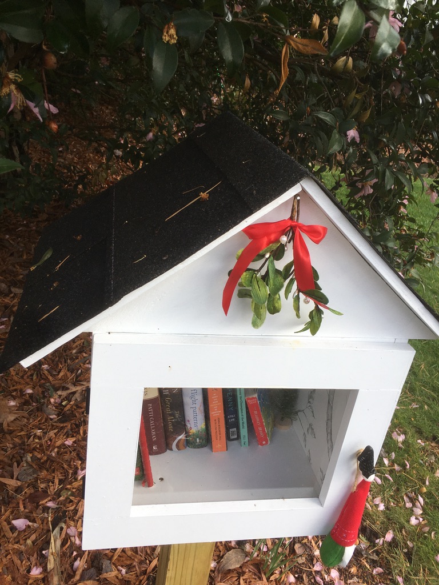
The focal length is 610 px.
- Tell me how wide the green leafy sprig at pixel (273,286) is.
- 120 mm.
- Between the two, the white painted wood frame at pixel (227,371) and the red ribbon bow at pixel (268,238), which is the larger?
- The white painted wood frame.
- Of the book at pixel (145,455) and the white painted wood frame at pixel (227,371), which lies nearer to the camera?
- The white painted wood frame.
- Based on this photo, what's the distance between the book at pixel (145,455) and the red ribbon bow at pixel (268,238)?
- 403 mm.
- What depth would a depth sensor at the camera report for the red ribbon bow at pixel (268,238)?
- 665 mm.
